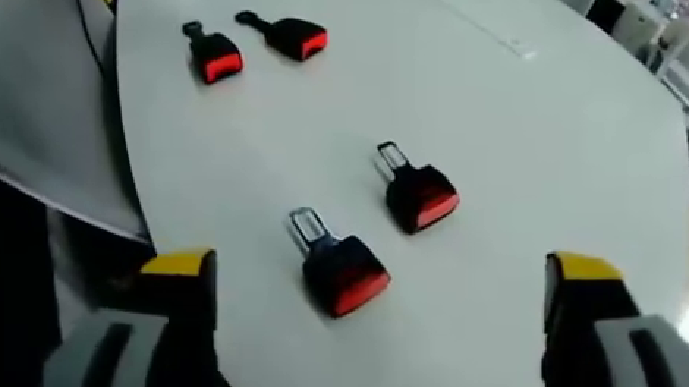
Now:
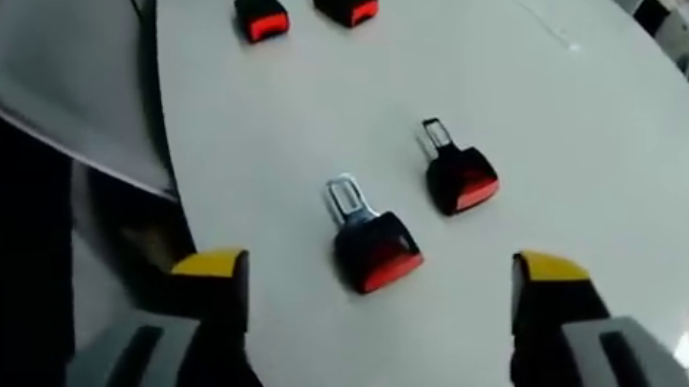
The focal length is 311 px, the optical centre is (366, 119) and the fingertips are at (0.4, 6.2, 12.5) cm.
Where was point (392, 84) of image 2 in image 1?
[345, 112]
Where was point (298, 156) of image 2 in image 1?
[259, 190]
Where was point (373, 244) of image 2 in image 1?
[339, 267]
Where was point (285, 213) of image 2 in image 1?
[252, 245]
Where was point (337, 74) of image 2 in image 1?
[291, 107]
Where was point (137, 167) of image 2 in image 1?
[108, 213]
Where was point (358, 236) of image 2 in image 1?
[324, 262]
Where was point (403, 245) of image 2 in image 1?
[369, 266]
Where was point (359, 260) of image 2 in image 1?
[328, 284]
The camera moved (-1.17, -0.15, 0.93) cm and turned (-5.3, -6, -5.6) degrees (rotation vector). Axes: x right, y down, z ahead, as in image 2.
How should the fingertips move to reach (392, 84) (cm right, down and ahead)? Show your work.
Same point in image 1: (345, 112)
Lens distortion: small
Without the rotation = (345, 112) rotated by (5.3, 6, 5.6) degrees = (380, 83)
Shift in x = 380 − 392 = -12 px
Pixels from centre = 380 − 366 = 14 px
Depth = (focal length × move right − pixels from centre × move ahead) / shift = (311 × (-1.17) − 14 × 0.93) / (-12) = (-363.87 − 13.02) / (-12) = -376.89 / (-12) = 31.4 cm
Right of the camera = (x − centre x) × depth / focal length = (392 − 366) × 31.4 / 311 = 2.6 cm
Down from the camera = (y − centre y) × depth / focal length = (84 − 119) × 31.4 / 311 = -3.5 cm
Offset = (right, down, depth) − fingertips = (2.6, -3.5, 31.4) − (0.4, 6.2, 12.5) = (2.2, -9.7, 18.9) cm
Would the fingertips close on that exact spot? no
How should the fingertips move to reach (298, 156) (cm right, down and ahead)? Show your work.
Same point in image 1: (259, 190)
Lens distortion: small
Without the rotation = (259, 190) rotated by (5.3, 6, 5.6) degrees = (291, 150)
Shift in x = 291 − 298 = -7 px, too small to triangulate
Depth by eye ≈ 24.7 cm
Right of the camera = (x − centre x) × depth / focal length = (298 − 366) × 24.7 / 311 = -5.4 cm
Down from the camera = (y − centre y) × depth / focal length = (156 − 119) × 24.7 / 311 = 2.9 cm
Offset = (right, down, depth) − fingertips = (-5.4, 2.9, 24.7) − (0.4, 6.2, 12.5) = (-5.8, -3.3, 12.2) cm
Would the fingertips close on that exact spot? no
